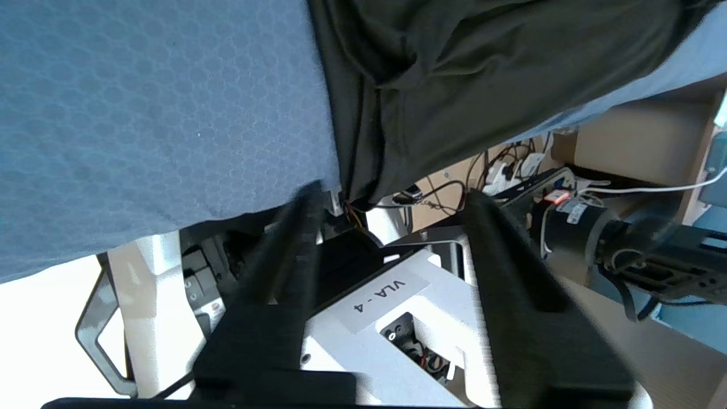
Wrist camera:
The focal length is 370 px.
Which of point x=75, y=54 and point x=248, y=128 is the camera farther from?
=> point x=248, y=128
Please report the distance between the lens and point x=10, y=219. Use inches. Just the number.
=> 5.6
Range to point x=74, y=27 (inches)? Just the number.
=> 5.0
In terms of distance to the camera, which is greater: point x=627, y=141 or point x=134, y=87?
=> point x=627, y=141
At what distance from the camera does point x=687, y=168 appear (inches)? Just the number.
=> 42.3
